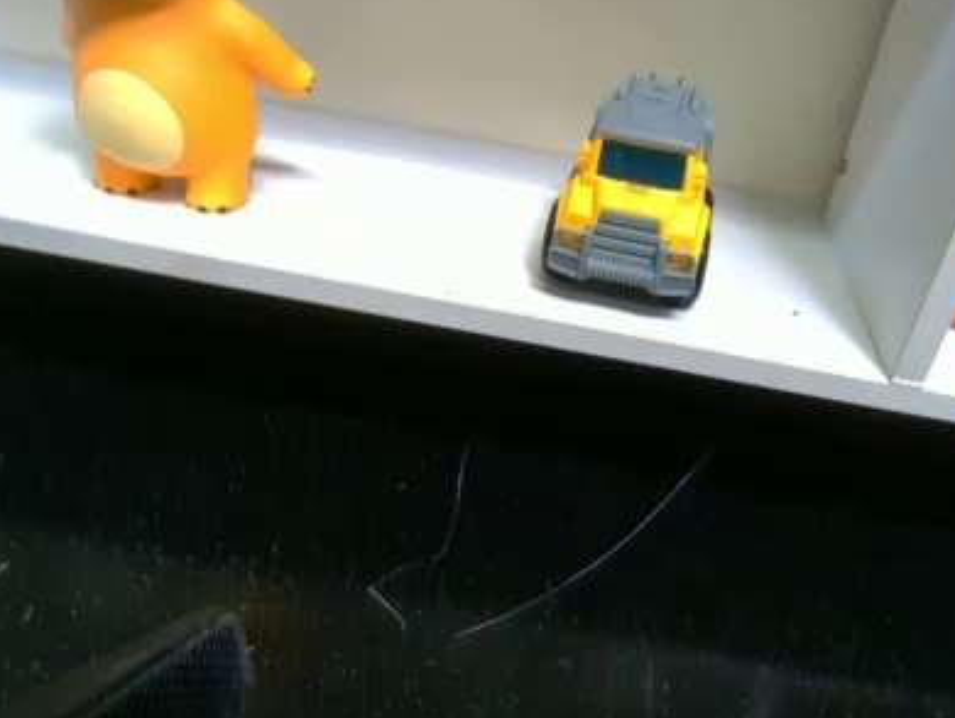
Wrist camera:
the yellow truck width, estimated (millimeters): 51
